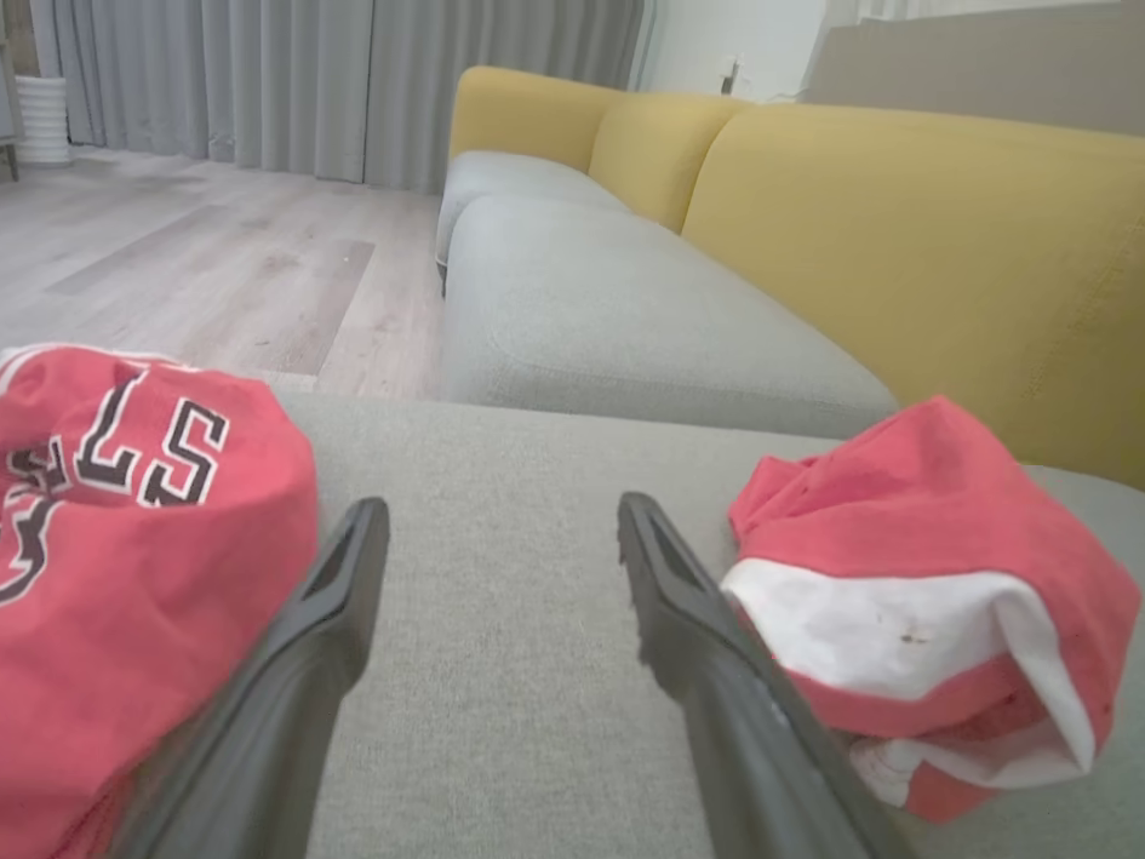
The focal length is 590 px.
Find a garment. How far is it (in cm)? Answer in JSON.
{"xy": [923, 605], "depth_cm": 16.0}
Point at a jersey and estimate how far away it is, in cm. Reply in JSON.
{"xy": [63, 568], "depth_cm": 17.3}
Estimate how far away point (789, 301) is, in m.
1.089
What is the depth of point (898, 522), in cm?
18.8
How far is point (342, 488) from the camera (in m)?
0.331
